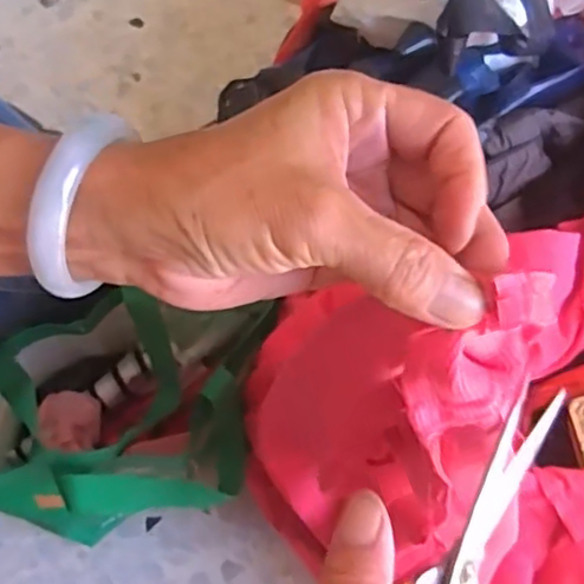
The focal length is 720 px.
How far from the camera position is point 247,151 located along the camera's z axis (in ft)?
0.69

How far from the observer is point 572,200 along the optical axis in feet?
2.00

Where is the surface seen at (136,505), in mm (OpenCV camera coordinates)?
(-101, 137, 474)

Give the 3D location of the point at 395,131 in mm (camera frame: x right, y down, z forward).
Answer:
(34, -53, 234)

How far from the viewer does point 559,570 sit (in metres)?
0.51

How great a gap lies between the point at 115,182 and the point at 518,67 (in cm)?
45.7

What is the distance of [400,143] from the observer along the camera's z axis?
236 mm

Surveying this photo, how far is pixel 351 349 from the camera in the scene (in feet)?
0.97

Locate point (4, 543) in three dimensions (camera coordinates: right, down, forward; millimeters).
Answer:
(-267, 230, 674)

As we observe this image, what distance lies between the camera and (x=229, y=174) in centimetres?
20.6

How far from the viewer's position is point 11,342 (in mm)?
523

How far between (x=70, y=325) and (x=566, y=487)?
37.0 cm

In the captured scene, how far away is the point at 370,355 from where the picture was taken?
289 mm

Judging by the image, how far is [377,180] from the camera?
0.833 feet
